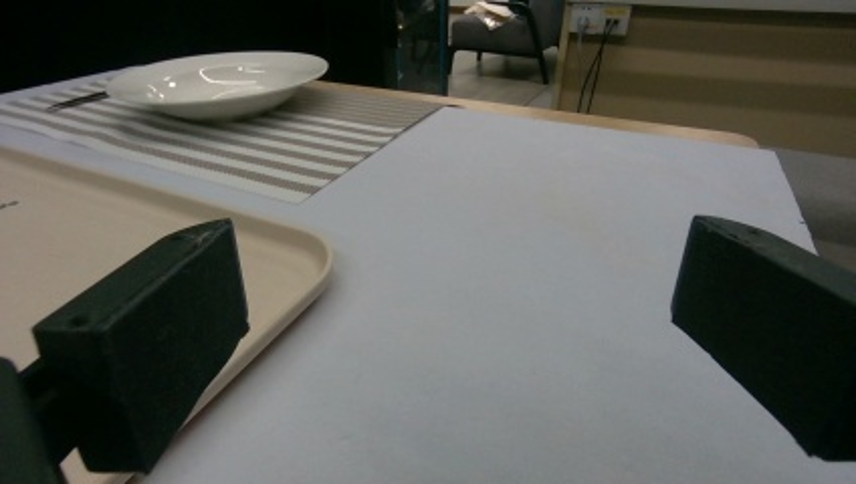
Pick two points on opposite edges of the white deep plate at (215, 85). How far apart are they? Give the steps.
Actual size ≈ 18.8 cm
Edge pixels: (108, 86), (299, 86)
Size in the image = 299 − 108 = 191 px
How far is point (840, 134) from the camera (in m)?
1.13
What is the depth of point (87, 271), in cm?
22.7
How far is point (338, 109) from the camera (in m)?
0.45
